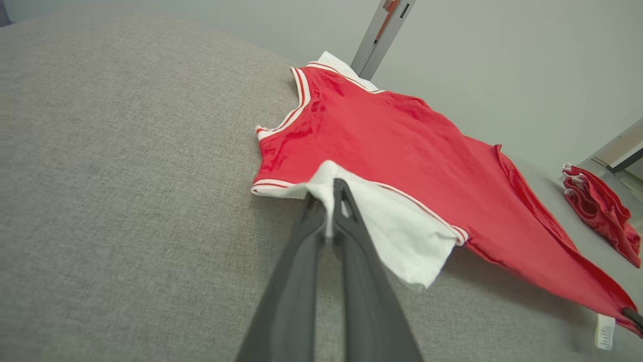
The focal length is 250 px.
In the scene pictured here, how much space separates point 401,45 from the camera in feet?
2.23

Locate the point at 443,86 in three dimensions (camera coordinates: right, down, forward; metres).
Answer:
(0.379, -0.271, 0.757)

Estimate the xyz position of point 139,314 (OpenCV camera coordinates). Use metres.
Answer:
(-0.100, 0.078, 0.129)

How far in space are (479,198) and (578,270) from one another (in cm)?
15.5

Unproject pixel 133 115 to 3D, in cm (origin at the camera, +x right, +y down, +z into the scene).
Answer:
(-15.8, -4.9, 20.2)

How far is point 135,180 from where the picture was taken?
169 mm

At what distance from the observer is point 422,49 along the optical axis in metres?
0.69

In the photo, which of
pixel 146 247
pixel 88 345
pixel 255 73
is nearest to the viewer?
pixel 88 345

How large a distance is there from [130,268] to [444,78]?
84.8 centimetres

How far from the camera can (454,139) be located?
1.157 feet

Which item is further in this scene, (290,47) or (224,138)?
(290,47)

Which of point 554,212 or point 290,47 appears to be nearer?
point 554,212

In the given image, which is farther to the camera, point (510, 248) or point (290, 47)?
point (290, 47)

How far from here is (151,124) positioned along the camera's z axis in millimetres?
203

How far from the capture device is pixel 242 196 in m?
0.19

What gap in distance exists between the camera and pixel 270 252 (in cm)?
17.4

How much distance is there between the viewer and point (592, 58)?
680 mm

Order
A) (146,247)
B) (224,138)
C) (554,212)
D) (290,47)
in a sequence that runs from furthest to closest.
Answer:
1. (290,47)
2. (554,212)
3. (224,138)
4. (146,247)

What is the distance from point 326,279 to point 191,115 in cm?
18.7

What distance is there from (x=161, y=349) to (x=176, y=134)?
154 mm

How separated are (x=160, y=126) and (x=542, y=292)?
414 millimetres

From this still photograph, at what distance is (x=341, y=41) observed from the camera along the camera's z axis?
2.220ft

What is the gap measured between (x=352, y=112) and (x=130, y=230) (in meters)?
0.26
